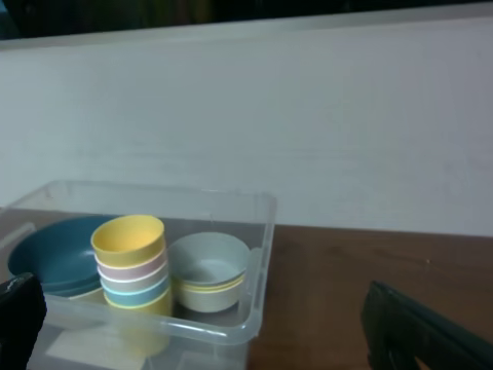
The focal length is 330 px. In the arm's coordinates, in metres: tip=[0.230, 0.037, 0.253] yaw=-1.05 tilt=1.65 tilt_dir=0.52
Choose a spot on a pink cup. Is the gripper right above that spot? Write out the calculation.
Pink cup: at (129, 272)
Spot straight below the gripper: below the picture
Offset right in the picture ≈ -0.079 m
Offset up in the picture ≈ 0.190 m
Picture right, in the arm's axes = (cos(yaw), sin(yaw)) = (cos(-1.05), sin(-1.05)) = (0.498, -0.867)
Picture up, in the arm's axes = (-sin(yaw), cos(yaw)) = (0.867, 0.498)
Move = offset right × picture right + offset up × picture up = -0.079 × (0.498, -0.867) + 0.190 × (0.867, 0.498) = (0.125, 0.163) m
Goal = tip + move = (0.230, 0.037) + (0.125, 0.163) = (0.355, 0.200) m
Length of the move = √(0.125² + 0.163²) = 0.205 m
Lined up (within 0.02 m)? 0.205 ≥ 0.02, so no
